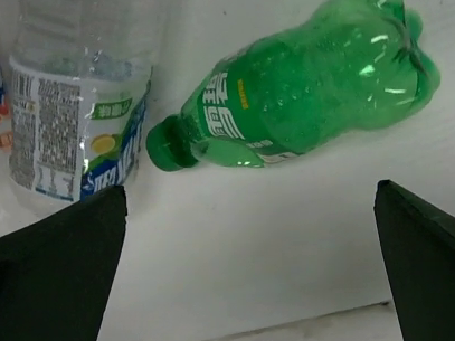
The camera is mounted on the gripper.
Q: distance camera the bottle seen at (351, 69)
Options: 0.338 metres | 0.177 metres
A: 0.177 metres
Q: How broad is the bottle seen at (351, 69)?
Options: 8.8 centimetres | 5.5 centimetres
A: 5.5 centimetres
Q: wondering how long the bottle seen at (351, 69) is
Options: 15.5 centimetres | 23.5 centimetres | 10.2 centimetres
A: 15.5 centimetres
